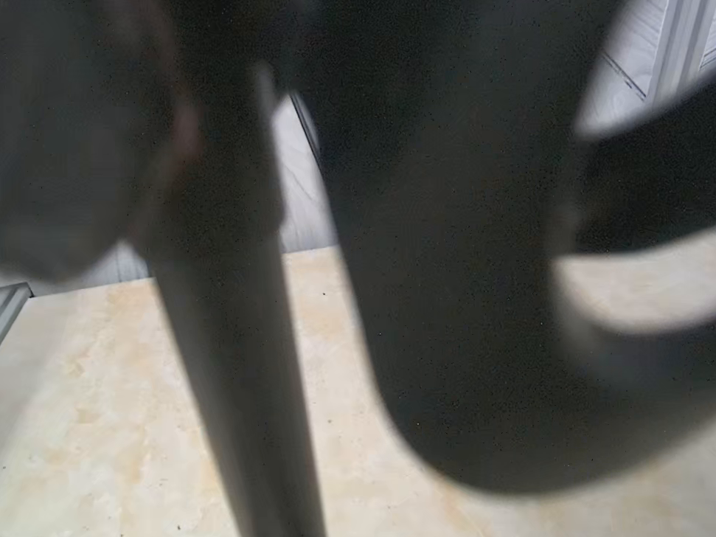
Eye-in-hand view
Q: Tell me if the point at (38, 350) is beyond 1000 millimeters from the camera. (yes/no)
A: no
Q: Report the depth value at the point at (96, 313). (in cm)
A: Approximately 46.5 centimeters.
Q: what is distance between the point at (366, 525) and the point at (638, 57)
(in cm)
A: Estimated: 55.0 centimeters.
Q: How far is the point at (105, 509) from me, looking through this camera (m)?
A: That's 0.280 meters.
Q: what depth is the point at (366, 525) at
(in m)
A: 0.268 meters.
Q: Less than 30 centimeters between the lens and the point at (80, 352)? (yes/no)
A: no
